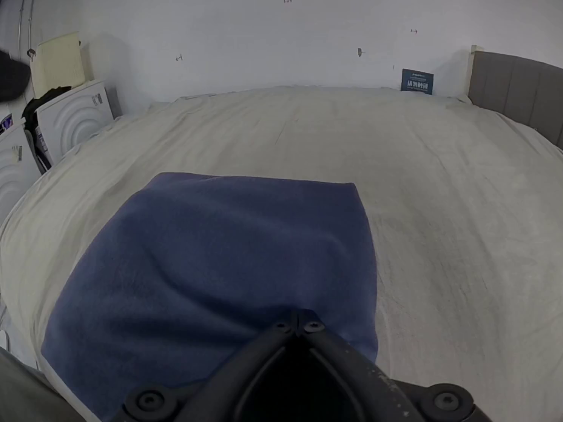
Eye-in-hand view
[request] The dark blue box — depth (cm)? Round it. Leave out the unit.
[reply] 86
